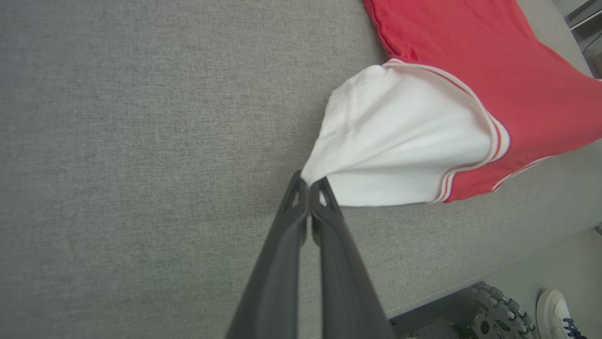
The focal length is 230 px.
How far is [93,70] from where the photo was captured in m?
0.136

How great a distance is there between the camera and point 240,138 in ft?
0.513

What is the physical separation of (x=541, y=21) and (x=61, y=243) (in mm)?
652

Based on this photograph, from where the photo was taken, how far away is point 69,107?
0.129 meters

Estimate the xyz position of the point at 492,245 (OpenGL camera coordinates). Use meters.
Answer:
(0.198, -0.085, -0.228)

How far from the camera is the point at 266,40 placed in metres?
0.176

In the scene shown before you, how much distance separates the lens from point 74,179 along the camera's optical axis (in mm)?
124

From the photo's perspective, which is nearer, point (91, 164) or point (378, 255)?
point (91, 164)

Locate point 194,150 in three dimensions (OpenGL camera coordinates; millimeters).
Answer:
(-67, 7, -146)

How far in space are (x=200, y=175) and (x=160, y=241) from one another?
0.045 meters

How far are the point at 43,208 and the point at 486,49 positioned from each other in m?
0.421

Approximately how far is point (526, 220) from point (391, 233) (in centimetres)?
19.5

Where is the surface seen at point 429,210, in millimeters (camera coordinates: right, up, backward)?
(115, -43, -202)

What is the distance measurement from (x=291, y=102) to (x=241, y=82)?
0.038 m

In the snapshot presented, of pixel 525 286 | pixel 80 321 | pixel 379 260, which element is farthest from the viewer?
pixel 525 286

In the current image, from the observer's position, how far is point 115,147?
13.3cm

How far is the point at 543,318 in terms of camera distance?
67.2 cm

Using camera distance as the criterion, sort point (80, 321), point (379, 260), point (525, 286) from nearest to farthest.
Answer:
point (80, 321) < point (379, 260) < point (525, 286)

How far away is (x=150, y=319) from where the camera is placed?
129mm

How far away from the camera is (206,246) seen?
142mm

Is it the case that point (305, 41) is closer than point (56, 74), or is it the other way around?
point (56, 74)

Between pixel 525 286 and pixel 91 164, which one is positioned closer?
pixel 91 164

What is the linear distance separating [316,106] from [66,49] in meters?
0.165
